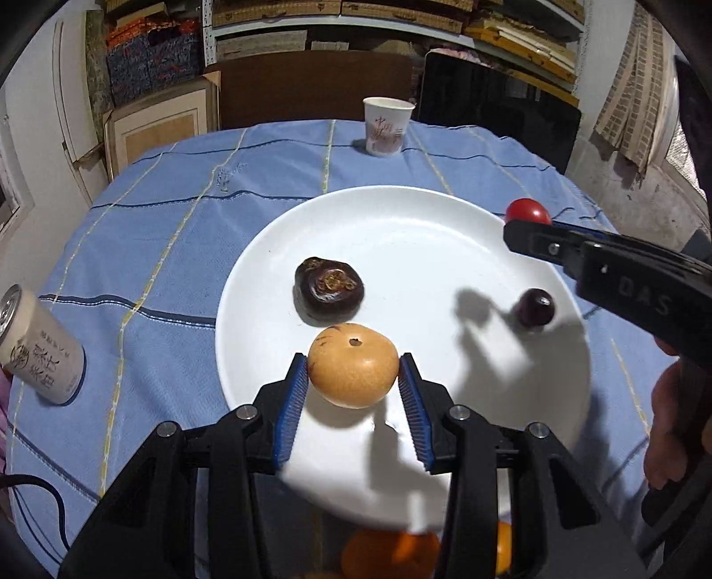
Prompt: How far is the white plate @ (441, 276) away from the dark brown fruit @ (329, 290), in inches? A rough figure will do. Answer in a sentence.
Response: Taking depth into account, the white plate @ (441, 276) and the dark brown fruit @ (329, 290) are 4 inches apart.

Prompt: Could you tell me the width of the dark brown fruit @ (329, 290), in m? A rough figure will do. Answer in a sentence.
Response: From the image, the width of the dark brown fruit @ (329, 290) is estimated at 0.04 meters.

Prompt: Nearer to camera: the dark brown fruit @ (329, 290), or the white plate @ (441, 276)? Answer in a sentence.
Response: Of the dark brown fruit @ (329, 290) and the white plate @ (441, 276), the one in front from the camera's view is the dark brown fruit.

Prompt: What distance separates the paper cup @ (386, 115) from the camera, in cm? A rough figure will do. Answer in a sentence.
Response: From the viewpoint of this photo, the paper cup @ (386, 115) is 31 centimeters away.

